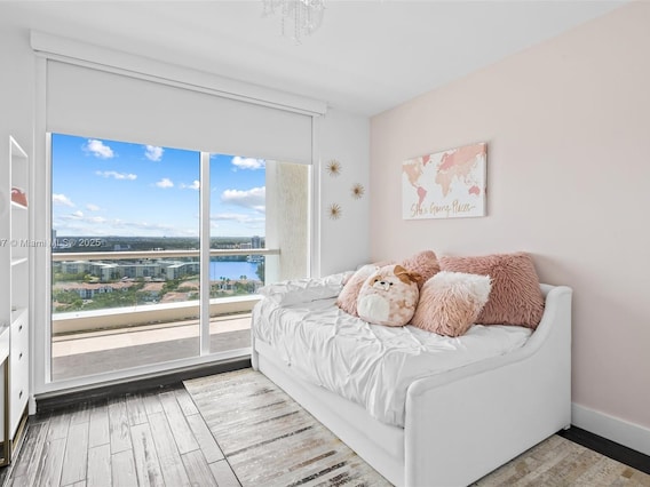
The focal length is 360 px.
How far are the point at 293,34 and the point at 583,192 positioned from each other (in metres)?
2.07

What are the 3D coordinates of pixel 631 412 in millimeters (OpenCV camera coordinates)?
(1721, 949, 2050)

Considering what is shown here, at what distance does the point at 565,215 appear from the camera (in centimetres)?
232

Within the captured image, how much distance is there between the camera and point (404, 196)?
3.46 meters

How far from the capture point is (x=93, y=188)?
270 centimetres

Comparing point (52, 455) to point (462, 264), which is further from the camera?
point (462, 264)

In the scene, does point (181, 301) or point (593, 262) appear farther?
point (181, 301)

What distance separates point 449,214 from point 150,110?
2.53 meters

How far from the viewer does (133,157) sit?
2.84 m

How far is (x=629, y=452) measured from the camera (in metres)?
2.00

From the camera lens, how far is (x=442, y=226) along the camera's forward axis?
3.13 metres

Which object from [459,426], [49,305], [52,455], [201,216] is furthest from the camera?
[201,216]

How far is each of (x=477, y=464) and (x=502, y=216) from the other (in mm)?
1681

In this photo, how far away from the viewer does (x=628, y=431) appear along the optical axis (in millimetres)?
2046

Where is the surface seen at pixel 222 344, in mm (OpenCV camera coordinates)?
(-928, 916, 3248)

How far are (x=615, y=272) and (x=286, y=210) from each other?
2582mm

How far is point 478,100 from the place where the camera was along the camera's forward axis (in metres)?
2.81

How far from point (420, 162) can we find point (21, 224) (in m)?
3.07

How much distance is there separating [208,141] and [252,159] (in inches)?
17.6

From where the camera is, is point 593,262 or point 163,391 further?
point 163,391

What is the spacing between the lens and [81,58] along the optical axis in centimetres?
243

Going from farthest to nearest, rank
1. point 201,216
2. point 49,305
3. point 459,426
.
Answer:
point 201,216 → point 49,305 → point 459,426

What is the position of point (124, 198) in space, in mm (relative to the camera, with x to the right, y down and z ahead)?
(-1585, -357, 2821)
